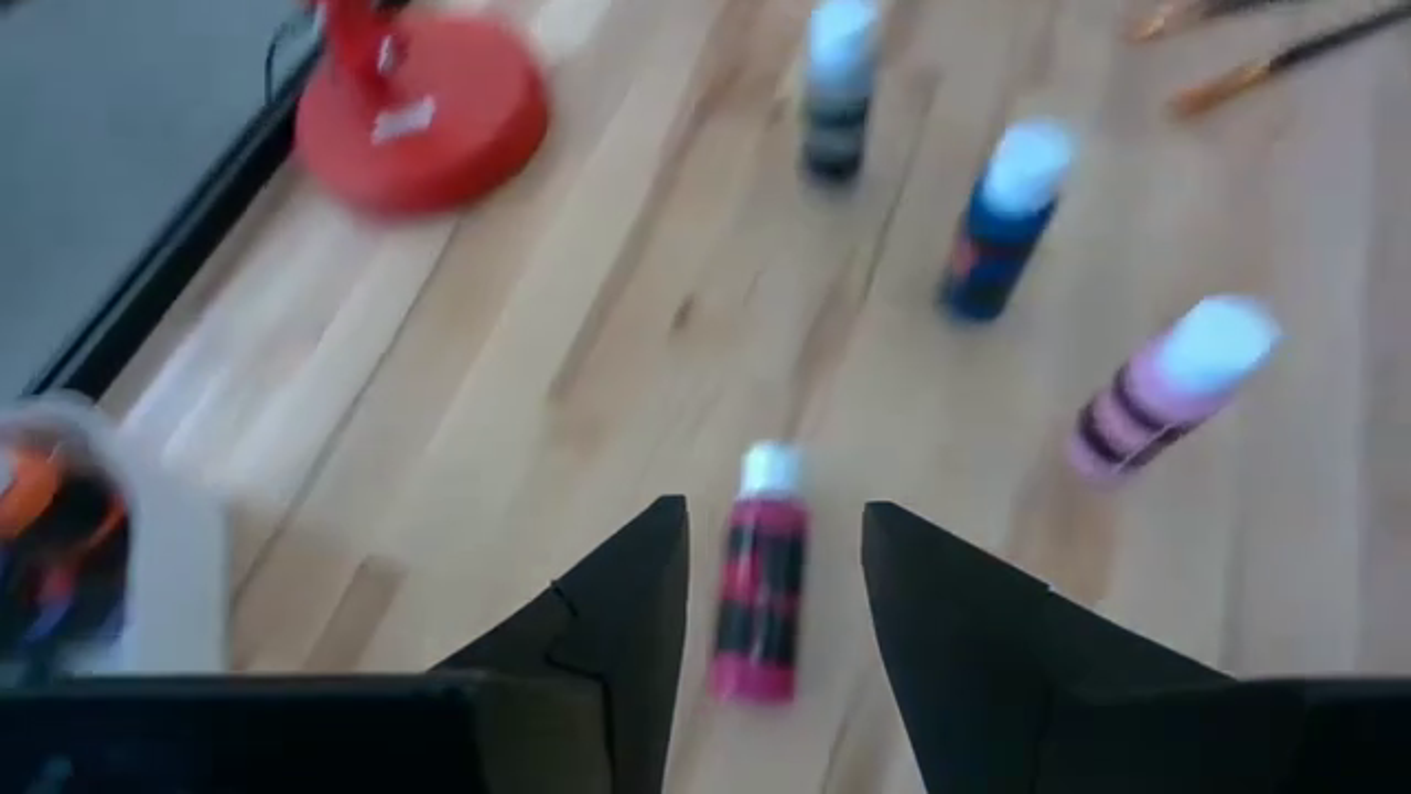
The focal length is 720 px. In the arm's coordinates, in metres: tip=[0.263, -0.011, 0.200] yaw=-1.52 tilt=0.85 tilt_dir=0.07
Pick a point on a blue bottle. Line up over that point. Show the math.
Blue bottle: at (1006, 219)
Spot straight below the gripper: (754, 682)
Offset right in the image: about 0.102 m
Offset up in the image: about 0.162 m
Image right, in the arm's axes = (cos(yaw), sin(yaw)) = (cos(-1.52), sin(-1.52)) = (0.051, -0.999)
Image up, in the arm's axes = (-sin(yaw), cos(yaw)) = (0.999, 0.051)
Move = offset right * image right + offset up * image up = 0.102 * (0.051, -0.999) + 0.162 * (0.999, 0.051) = (0.167, -0.094) m
New position = tip + move = (0.263, -0.011) + (0.167, -0.094) = (0.430, -0.105) m
Distance to move = sqrt(0.167^2 + (-0.094)^2) = 0.192 m
Lined up already (within 0.02 m)? 0.192 >= 0.02, so no
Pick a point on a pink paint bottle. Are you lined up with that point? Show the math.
Pink paint bottle: at (1178, 382)
Spot straight below the gripper: (754, 682)
Offset right in the image: about 0.144 m
Offset up in the image: about 0.085 m
Image right, in the arm's axes = (cos(yaw), sin(yaw)) = (cos(-1.52), sin(-1.52)) = (0.051, -0.999)
Image up, in the arm's axes = (-sin(yaw), cos(yaw)) = (0.999, 0.051)
Move = offset right * image right + offset up * image up = 0.144 * (0.051, -0.999) + 0.085 * (0.999, 0.051) = (0.092, -0.140) m
New position = tip + move = (0.263, -0.011) + (0.092, -0.140) = (0.355, -0.151) m
Distance to move = sqrt(0.092^2 + (-0.140)^2) = 0.168 m
Lined up (within 0.02 m)? 0.168 >= 0.02, so no
